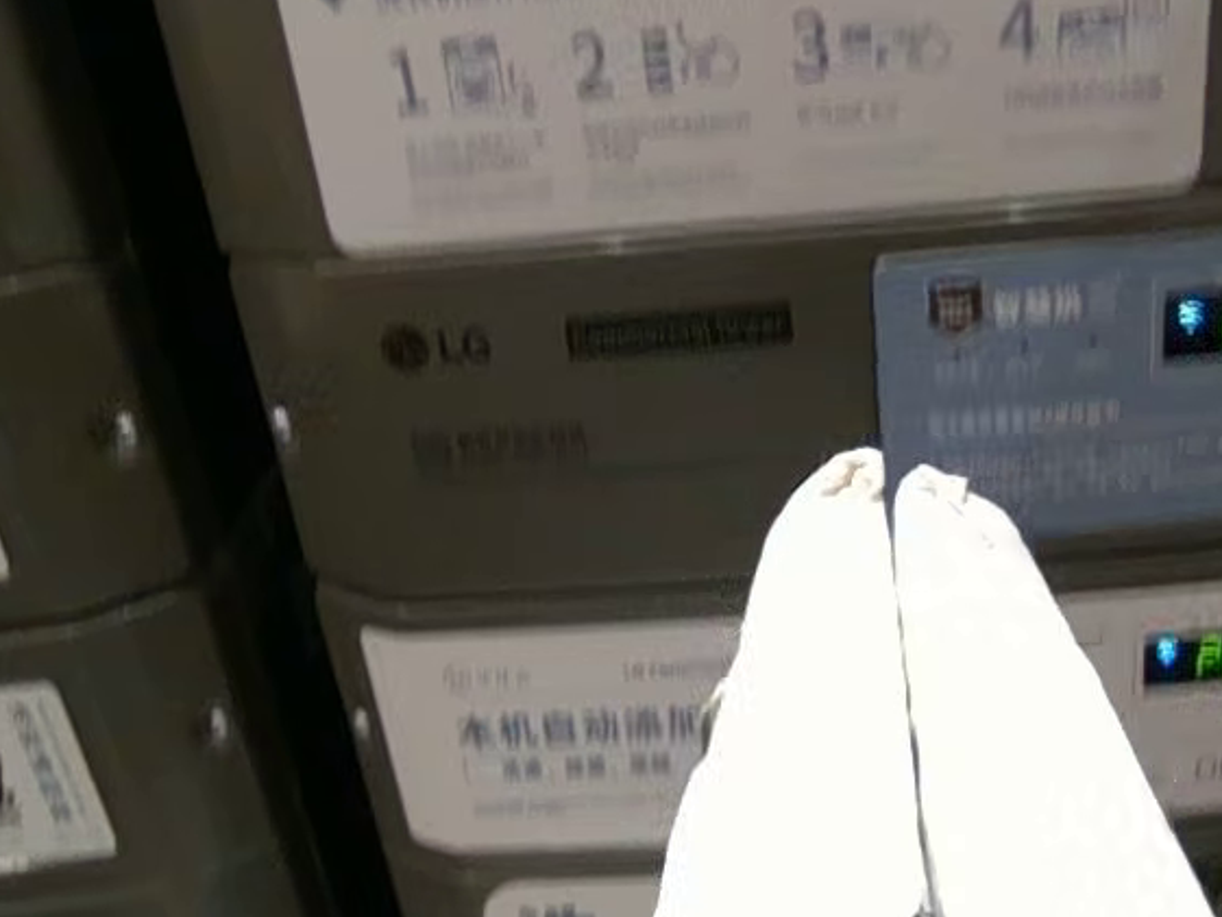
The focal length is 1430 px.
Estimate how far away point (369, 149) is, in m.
0.459
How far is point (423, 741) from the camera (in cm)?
57.8
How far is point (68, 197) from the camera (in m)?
0.499
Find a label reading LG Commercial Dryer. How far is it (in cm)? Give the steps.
Position in the image: (868, 49)
Endpoints: (302, 101), (1206, 19)
Size in pixels = sqrt((1206 - 302)^2 + (101 - 19)^2) = 908 px
Real size: about 28.4 cm
Depth = focal length * real size / size in pixels = 1430 * 28.4 / 908 = 44.7 cm
